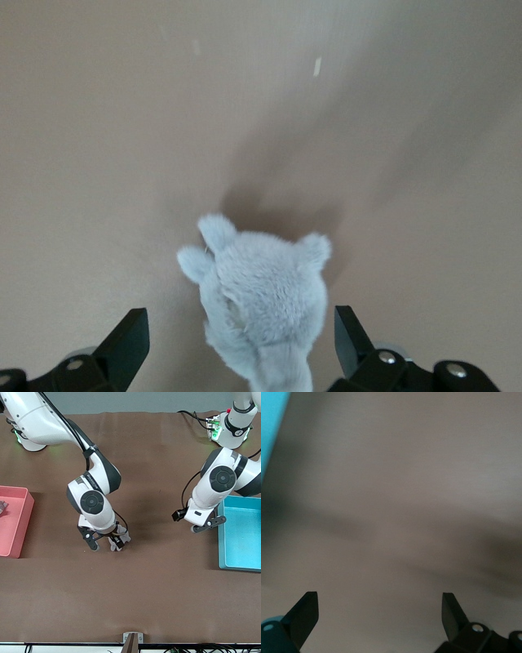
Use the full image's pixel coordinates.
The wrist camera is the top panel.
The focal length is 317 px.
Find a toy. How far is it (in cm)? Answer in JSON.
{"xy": [262, 303], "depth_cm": 16.3}
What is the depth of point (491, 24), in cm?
21.1
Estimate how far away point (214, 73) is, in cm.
22.1
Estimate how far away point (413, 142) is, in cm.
22.7
